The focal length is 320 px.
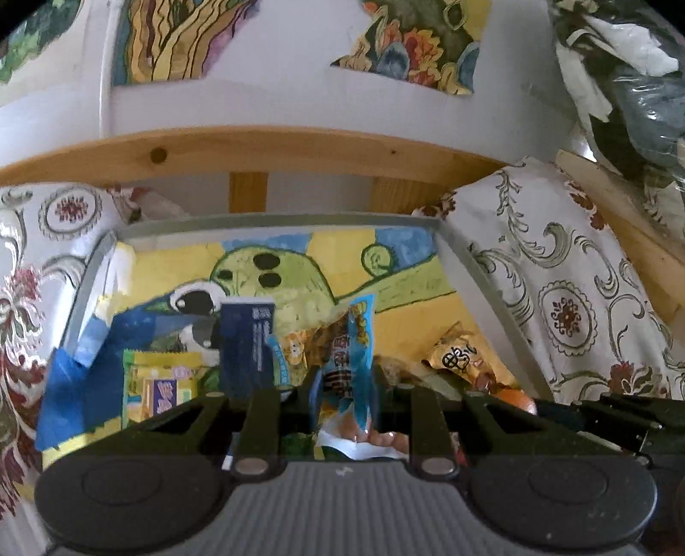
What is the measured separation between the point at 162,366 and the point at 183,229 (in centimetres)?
15.0

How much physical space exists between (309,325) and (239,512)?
20.5 cm

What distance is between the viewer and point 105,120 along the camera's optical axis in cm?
27.0

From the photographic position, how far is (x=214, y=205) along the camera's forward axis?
1.140 ft

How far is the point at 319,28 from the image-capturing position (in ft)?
0.986

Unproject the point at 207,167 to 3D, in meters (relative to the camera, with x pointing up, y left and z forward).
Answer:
(0.146, 0.155, 0.313)

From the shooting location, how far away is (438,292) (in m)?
0.300

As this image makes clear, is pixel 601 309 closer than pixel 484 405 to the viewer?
No

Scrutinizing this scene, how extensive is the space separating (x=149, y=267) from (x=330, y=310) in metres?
0.175

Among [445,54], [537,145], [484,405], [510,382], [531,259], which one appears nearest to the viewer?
[484,405]

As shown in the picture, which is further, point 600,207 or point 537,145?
point 537,145

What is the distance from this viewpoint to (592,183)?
422 mm

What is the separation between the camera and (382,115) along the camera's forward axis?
1.321 ft

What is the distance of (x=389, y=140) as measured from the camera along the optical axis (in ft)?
1.194

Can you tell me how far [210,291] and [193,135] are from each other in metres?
0.181

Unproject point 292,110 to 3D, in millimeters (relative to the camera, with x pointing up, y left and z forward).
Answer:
(246, 70, 362)

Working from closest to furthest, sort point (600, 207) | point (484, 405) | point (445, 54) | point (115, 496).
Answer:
point (115, 496), point (484, 405), point (445, 54), point (600, 207)

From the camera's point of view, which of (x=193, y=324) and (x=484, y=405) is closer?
(x=484, y=405)

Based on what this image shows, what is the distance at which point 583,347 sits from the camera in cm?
24.6

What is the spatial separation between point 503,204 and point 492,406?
13.03 inches

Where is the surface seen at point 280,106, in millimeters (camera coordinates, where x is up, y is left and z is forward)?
(248, 84, 354)

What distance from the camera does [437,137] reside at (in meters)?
0.446

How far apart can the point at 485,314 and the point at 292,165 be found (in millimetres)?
266
